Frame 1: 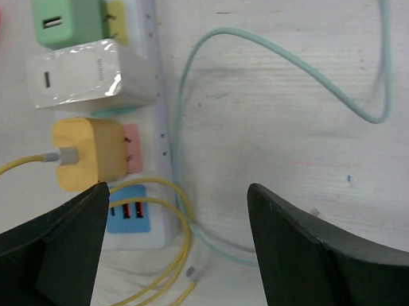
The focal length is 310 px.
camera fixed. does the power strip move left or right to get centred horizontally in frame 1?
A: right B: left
A
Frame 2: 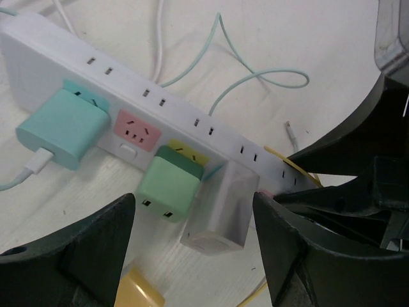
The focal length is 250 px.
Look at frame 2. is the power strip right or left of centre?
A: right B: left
B
